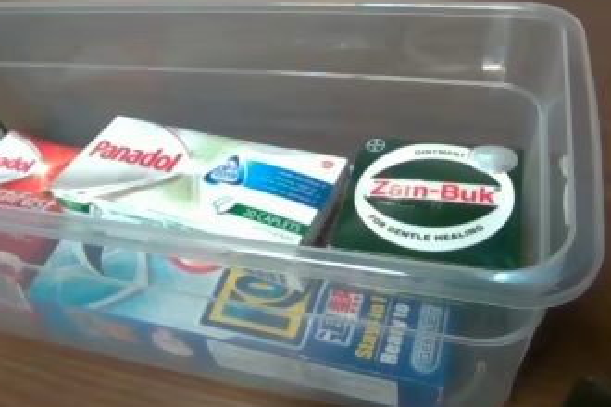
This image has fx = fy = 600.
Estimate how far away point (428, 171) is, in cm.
22.7
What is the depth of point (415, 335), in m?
0.18
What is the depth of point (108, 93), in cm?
31.3
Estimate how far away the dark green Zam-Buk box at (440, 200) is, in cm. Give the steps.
Real size: about 6.0 cm
Edge pixels: (349, 189), (520, 211)
Size in the image = sqrt((520 - 349)^2 + (211 - 189)^2) = 172 px
Distance = focal length * real size / size in the image = 600 * 6.0 / 172 = 20.9 cm
